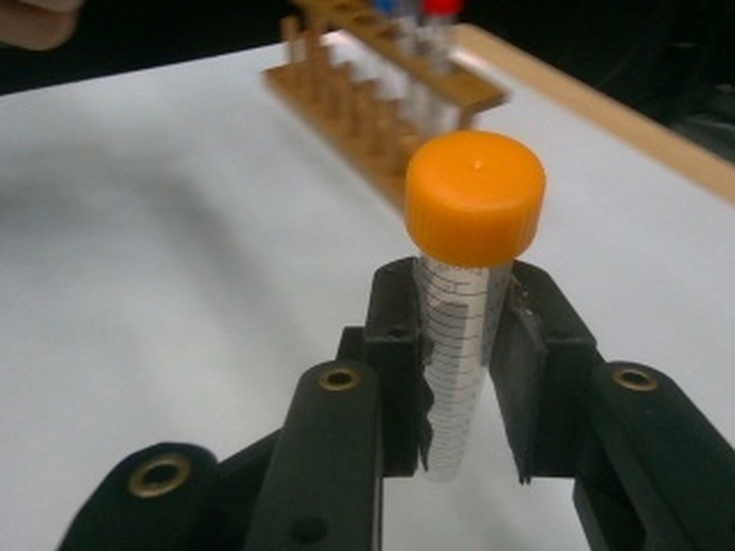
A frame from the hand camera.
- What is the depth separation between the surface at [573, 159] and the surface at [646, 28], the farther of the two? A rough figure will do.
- Approx. 887 millimetres
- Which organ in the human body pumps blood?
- The heart
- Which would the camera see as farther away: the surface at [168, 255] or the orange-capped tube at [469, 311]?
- The surface at [168, 255]
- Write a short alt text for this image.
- Robot gripper holding an orange-capped plastic tube near a wooden rack.
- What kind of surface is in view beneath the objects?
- It is a smooth white tabletop with a light wooden edge.
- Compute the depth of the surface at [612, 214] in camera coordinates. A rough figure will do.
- Approx. 360 millimetres
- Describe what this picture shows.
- A black gripper holds a clear, graduated tube with an orange cap above a white table, with a wooden test tube rack blurred in the background.
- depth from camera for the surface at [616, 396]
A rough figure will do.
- Approx. 64 millimetres
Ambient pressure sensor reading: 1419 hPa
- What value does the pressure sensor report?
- 1419 hPa
